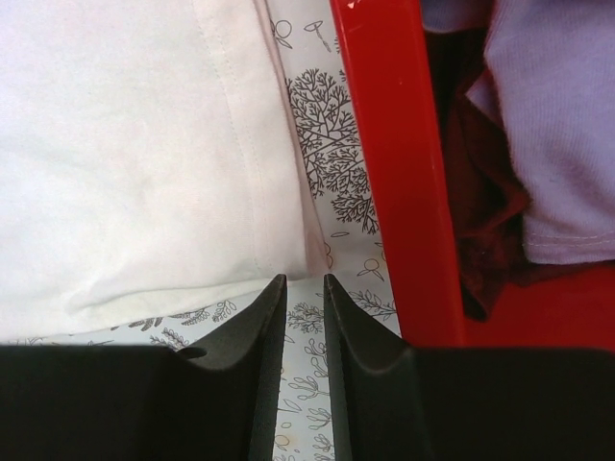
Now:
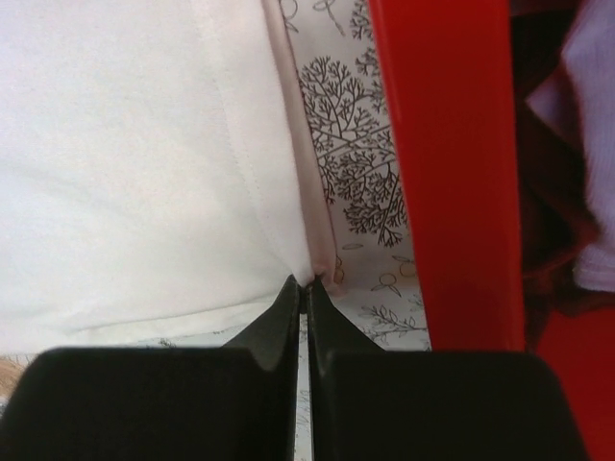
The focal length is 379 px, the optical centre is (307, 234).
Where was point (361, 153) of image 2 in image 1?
[346, 150]
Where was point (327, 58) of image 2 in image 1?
[316, 69]
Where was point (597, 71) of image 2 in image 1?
[507, 66]
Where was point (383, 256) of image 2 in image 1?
[367, 243]
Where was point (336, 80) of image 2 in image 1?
[324, 88]
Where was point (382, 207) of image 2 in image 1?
[365, 198]
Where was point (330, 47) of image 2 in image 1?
[318, 61]
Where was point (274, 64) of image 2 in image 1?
[272, 75]
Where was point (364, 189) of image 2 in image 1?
[349, 182]
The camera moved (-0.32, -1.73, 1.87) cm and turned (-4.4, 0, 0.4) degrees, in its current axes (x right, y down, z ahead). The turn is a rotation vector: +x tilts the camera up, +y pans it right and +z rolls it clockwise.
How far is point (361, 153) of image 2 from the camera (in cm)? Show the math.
Same point in image 1: (346, 150)
Lens distortion: small
With the camera's turn undone = (346, 150) rotated by (4.4, 0, -0.4) degrees = (346, 119)
Disparity in y = 119 - 153 = -34 px
Pixels from centre = 119 - 234 = -115 px
Depth = (focal length * move down - pixels from centre * move ahead) / disparity = (379 * (-1.73) - (-115) * 1.87) / (-34) = (-655.67 - (-215.05)) / (-34) = -440.62 / (-34) = 13.0 cm
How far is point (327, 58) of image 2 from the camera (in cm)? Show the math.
Same point in image 1: (316, 69)
Lens distortion: small
With the camera's turn undone = (316, 69) rotated by (4.4, 0, -0.4) degrees = (315, 33)
Disparity in y = 33 - 58 = -25 px
Pixels from centre = 33 - 234 = -201 px
Depth = (focal length * move down - pixels from centre * move ahead) / disparity = (379 * (-1.73) - (-201) * 1.87) / (-25) = (-655.67 - (-375.87)) / (-25) = -279.8 / (-25) = 11.2 cm
